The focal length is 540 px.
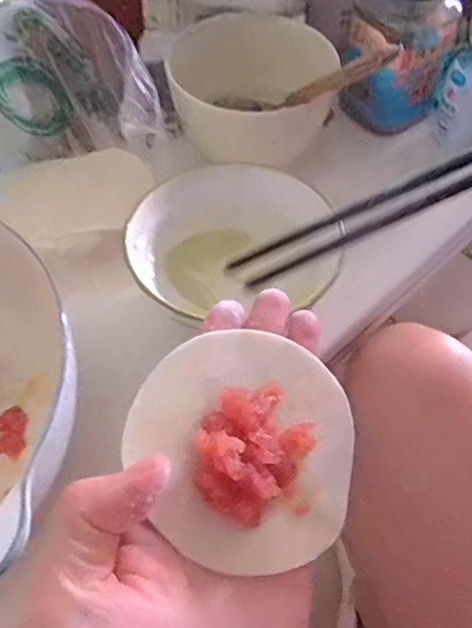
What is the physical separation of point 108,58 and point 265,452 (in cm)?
30.0

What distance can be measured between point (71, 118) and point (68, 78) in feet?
0.091

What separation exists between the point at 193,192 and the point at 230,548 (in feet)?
0.737

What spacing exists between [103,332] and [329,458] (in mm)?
161

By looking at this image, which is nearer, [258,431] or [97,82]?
[258,431]

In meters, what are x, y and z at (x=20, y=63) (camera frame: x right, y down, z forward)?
(-0.135, -0.156, 0.372)

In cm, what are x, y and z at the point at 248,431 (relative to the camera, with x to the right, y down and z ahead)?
(0.4, 3.8, 16.9)

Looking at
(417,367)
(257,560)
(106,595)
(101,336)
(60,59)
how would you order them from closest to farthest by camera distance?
(106,595)
(257,560)
(101,336)
(417,367)
(60,59)

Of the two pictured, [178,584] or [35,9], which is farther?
[35,9]

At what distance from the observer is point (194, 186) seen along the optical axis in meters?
0.334

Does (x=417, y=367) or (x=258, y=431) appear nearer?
(x=258, y=431)

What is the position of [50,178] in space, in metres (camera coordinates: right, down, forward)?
(-0.139, -0.099, 0.432)

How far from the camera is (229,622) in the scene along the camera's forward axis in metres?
0.149

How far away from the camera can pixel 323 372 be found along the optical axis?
194mm

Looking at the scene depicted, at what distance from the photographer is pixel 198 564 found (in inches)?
6.22

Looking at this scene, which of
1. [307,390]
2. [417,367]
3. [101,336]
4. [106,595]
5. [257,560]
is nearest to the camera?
[106,595]

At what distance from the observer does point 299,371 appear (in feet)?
0.628

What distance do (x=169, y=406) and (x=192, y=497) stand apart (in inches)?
1.22

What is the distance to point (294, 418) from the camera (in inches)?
7.25

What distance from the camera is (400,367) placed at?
341mm

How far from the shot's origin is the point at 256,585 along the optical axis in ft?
0.527

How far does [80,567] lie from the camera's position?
13.7 centimetres

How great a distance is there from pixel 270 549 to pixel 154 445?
0.049 metres
